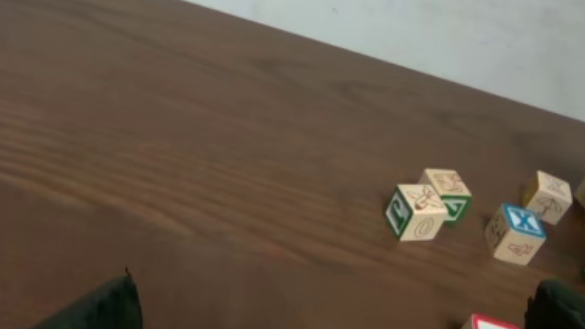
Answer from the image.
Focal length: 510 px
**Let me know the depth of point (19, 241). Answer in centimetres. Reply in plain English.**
Along the camera's viewing axis, point (19, 241) is 28.6 cm out.

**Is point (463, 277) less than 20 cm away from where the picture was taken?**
no

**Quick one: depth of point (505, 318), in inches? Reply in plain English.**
Point (505, 318) is at a depth of 13.0 in.

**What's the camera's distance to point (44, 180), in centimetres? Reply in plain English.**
Looking through the camera, point (44, 180) is about 32.3 cm away.

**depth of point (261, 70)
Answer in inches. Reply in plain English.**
The range from the camera to point (261, 70) is 19.9 in.

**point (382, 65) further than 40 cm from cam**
yes

